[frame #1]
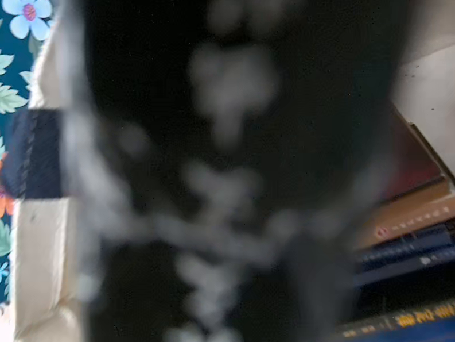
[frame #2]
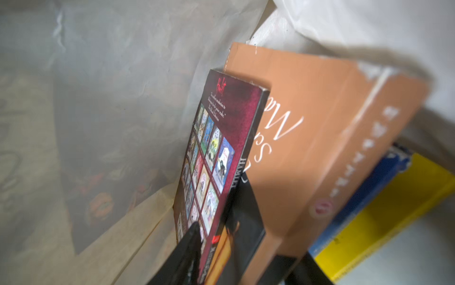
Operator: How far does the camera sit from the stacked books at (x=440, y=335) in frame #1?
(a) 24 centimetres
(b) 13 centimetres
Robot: (a)
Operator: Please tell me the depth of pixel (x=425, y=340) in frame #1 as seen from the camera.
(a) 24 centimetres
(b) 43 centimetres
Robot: (a)
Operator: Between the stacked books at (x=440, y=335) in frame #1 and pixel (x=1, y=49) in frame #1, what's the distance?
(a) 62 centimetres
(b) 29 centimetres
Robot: (a)
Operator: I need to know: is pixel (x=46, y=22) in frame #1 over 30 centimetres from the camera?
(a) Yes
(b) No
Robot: (a)
